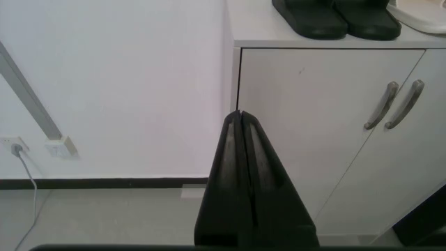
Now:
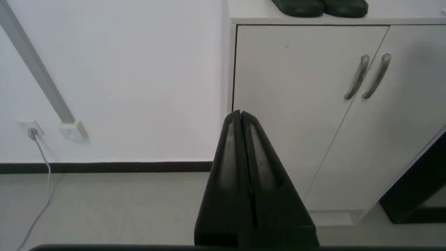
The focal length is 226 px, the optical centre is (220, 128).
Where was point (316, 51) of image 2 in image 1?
[335, 78]
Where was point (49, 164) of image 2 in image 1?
[34, 181]
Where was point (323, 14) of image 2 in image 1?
[346, 35]
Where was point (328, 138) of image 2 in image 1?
[342, 168]
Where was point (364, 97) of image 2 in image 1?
[387, 127]
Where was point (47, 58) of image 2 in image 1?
[28, 71]
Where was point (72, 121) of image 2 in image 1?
[60, 137]
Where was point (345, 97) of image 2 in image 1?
[366, 127]
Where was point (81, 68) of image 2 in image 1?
[67, 82]
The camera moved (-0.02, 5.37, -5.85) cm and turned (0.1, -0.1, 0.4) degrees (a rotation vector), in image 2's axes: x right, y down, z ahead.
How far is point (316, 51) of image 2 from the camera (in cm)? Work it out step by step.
Match in image 1: (335, 78)
Lens distortion: small
With the camera's turn undone = (335, 78) rotated by (-0.1, 0.1, -0.4) degrees = (335, 78)
Parallax in y = 78 - 51 = 27 px
Pixels from centre = 78 - 128 = -50 px
Depth = (focal length * move down - pixels from centre * move ahead) / parallax = (226 * 5.37 - (-50) * (-5.85)) / 27 = (1213.62 - 292.5) / 27 = 921.12 / 27 = 34.1 cm
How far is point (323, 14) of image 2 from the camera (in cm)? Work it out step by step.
Match in image 1: (346, 35)
Lens distortion: small
With the camera's turn undone = (346, 35) rotated by (-0.1, 0.1, -0.4) degrees = (346, 34)
Parallax in x = 346 - 323 = 23 px
Pixels from centre = 346 - 220 = 126 px
Depth = (focal length * move right - pixels from centre * move ahead) / parallax = (226 * (-0.02) - 126 * (-5.85)) / 23 = (-4.52 - (-737.1)) / 23 = 732.58 / 23 = 31.9 cm
